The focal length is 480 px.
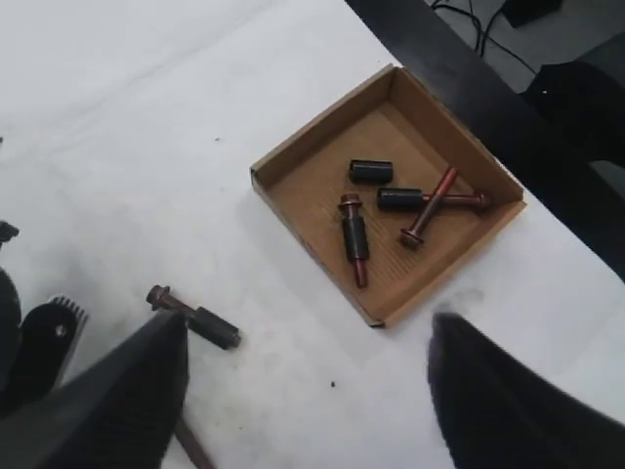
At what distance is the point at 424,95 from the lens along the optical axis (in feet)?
1.315

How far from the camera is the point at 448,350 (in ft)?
0.347

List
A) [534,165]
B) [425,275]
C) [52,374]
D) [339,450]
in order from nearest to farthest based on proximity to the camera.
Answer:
[52,374]
[339,450]
[425,275]
[534,165]

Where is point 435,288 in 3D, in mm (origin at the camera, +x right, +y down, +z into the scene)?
(89, 56, 351)

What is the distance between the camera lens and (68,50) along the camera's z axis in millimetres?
417

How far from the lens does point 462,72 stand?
46.0cm

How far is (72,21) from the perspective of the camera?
0.425 metres

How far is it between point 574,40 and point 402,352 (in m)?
1.442

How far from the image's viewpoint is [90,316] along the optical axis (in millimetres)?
356

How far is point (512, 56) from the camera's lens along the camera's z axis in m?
1.416

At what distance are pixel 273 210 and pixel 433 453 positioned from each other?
0.712 feet

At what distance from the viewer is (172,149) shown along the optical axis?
40.1 cm

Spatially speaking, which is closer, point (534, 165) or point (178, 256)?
point (178, 256)

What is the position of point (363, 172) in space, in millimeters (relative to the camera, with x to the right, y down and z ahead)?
(41, -34, 396)

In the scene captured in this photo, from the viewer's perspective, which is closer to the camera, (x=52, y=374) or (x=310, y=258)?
(x=52, y=374)

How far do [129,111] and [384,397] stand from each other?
0.309m

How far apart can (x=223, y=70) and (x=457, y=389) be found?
15.03 inches

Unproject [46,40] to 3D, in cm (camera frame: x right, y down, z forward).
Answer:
(-23.1, -14.9, 41.7)

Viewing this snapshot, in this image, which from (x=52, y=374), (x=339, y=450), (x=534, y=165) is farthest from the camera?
(x=534, y=165)

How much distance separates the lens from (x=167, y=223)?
0.382 metres

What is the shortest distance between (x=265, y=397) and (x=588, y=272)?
0.287 meters

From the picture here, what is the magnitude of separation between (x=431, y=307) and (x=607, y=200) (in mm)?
197

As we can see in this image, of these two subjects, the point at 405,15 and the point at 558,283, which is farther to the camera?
the point at 405,15
